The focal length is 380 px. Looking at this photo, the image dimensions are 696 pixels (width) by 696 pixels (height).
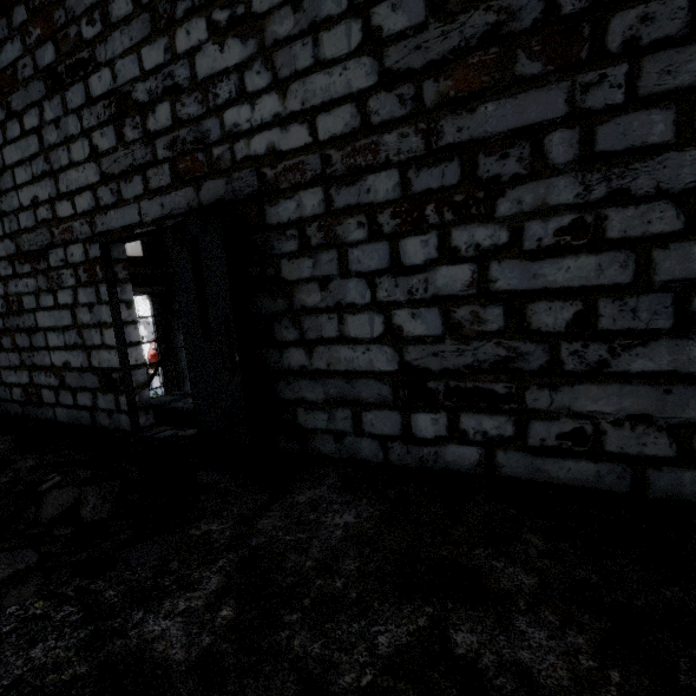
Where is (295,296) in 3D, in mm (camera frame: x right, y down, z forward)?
(-431, -425, 3154)

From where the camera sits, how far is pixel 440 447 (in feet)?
9.15

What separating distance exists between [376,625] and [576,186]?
249cm

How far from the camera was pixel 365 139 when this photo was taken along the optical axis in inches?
105

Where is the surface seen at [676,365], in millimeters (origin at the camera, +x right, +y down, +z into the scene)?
(1848, 97, 2076)

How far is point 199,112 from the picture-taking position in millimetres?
3292

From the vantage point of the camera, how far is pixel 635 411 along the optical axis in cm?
220

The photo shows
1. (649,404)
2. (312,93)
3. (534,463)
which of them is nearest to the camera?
(649,404)

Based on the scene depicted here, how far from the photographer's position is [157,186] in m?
3.66

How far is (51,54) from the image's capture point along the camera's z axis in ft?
13.3

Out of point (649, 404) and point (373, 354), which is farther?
point (373, 354)

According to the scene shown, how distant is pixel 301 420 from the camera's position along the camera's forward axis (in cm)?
333

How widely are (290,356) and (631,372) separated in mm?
2422

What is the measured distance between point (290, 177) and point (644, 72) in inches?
89.2

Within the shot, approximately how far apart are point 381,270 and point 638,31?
1.86 metres

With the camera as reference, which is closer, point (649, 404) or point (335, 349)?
point (649, 404)

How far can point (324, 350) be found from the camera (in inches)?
122

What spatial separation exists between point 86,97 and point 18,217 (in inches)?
77.4

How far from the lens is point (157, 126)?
3.54 meters

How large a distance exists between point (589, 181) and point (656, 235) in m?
0.47

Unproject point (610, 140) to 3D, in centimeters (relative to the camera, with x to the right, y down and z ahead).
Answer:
(145, -114, 205)

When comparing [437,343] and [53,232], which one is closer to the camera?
[437,343]

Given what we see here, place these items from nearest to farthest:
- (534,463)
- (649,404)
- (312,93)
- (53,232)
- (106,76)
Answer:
(649,404) → (534,463) → (312,93) → (106,76) → (53,232)
